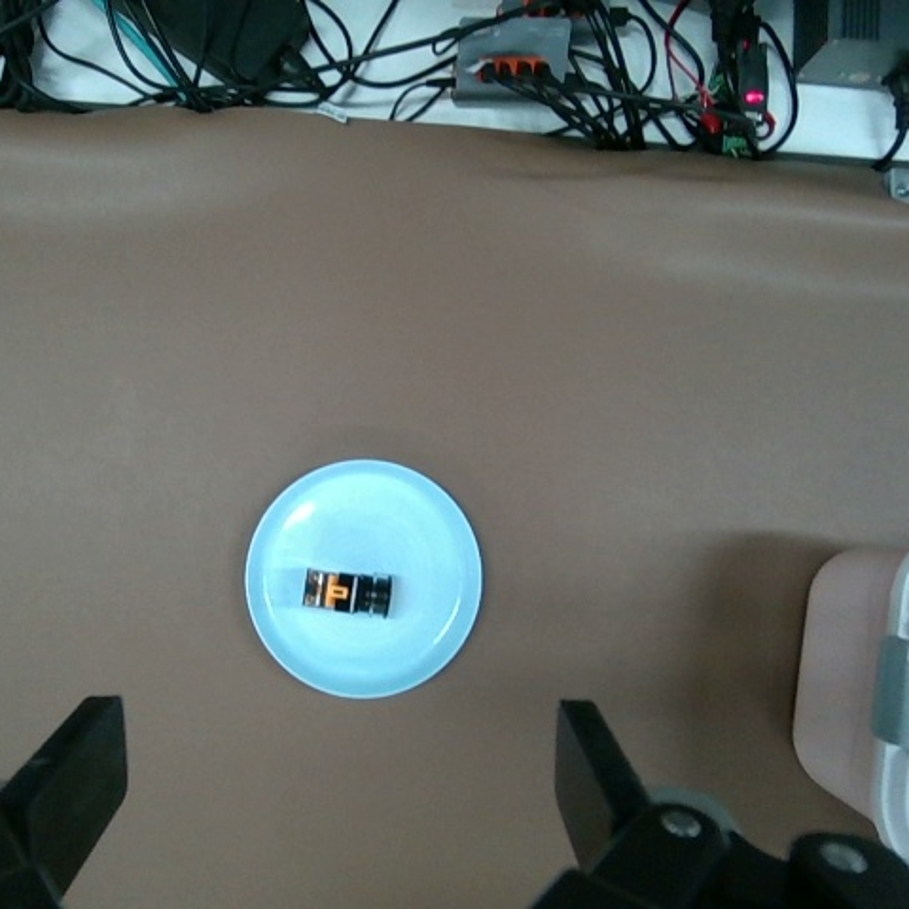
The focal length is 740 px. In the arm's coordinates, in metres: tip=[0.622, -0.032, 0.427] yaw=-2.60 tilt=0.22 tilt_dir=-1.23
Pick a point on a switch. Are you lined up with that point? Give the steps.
Switch: pixel (349, 595)
Going straight down, the gripper lands at: (352, 610)
Offset right in the picture ≈ -0.002 m
Offset up in the picture ≈ 0.012 m
Picture right, in the arm's axes = (cos(yaw), sin(yaw)) = (cos(-2.60), sin(-2.60)) = (-0.857, -0.516)
Picture up, in the arm's axes = (-sin(yaw), cos(yaw)) = (0.516, -0.857)
Move = offset right * picture right + offset up * picture up = -0.002 * (-0.857, -0.516) + 0.012 * (0.516, -0.857) = (0.008, -0.009) m
Target = tip + move = (0.622, -0.032) + (0.008, -0.009) = (0.630, -0.041) m
Length of the move = sqrt(0.008^2 + (-0.009)^2) = 0.012 m
Lined up (within 0.02 m)? 0.012 < 0.02, so yes
